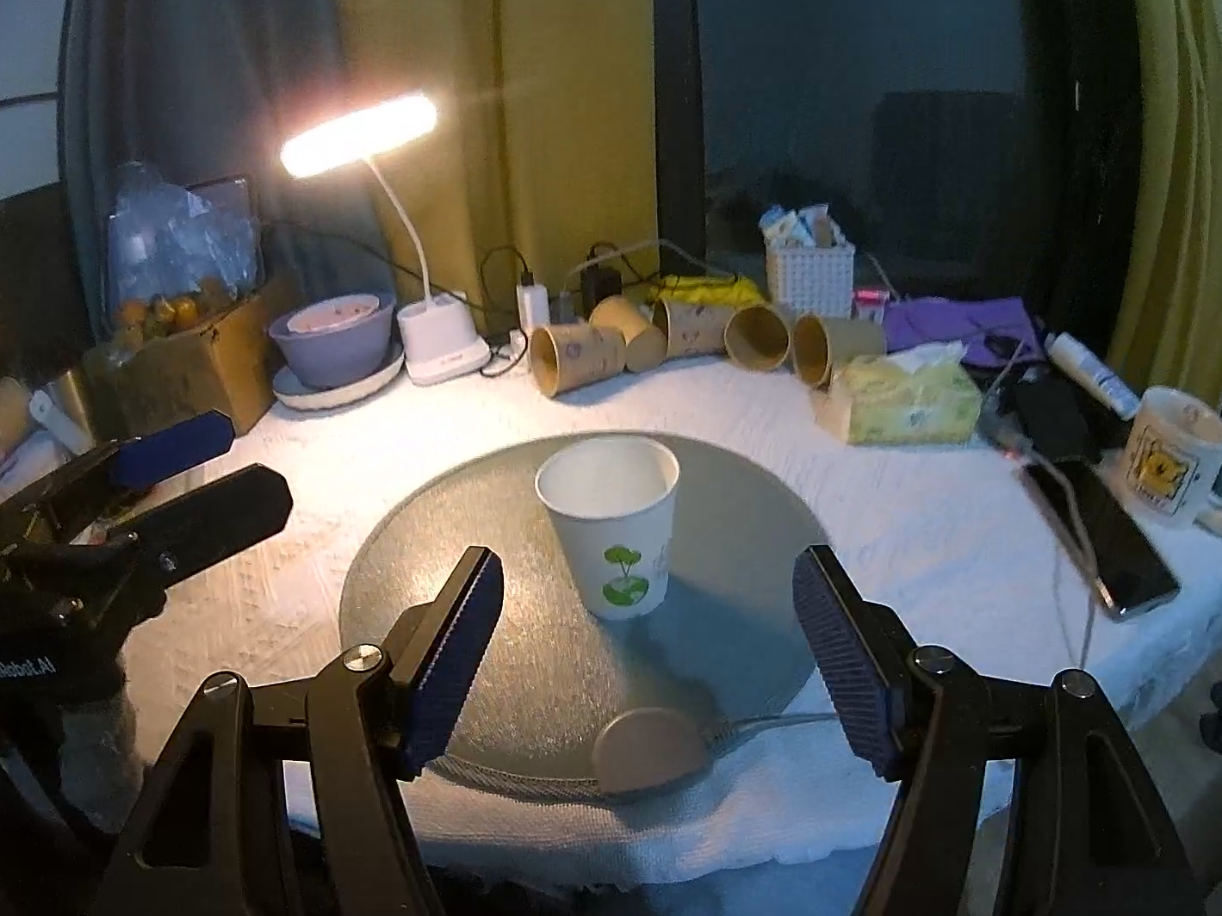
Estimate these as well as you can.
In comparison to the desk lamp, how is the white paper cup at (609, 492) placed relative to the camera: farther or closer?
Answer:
closer
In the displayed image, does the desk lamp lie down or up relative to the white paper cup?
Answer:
up
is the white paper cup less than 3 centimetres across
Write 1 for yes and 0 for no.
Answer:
0
